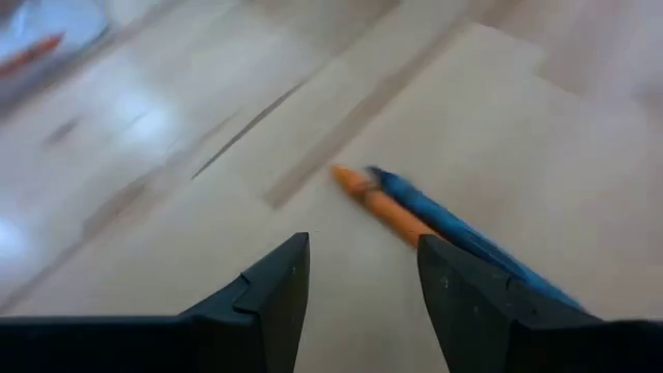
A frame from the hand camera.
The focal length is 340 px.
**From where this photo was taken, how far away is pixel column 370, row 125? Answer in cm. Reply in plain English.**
That's 16.2 cm.

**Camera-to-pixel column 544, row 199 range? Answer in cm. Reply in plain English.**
13.6 cm from the camera.

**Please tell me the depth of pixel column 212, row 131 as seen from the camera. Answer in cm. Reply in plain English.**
The camera is 17.1 cm from pixel column 212, row 131.

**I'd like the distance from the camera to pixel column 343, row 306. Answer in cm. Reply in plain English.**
Maybe 12.5 cm.

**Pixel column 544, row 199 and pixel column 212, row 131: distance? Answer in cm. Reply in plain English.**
The distance is about 15.6 cm.

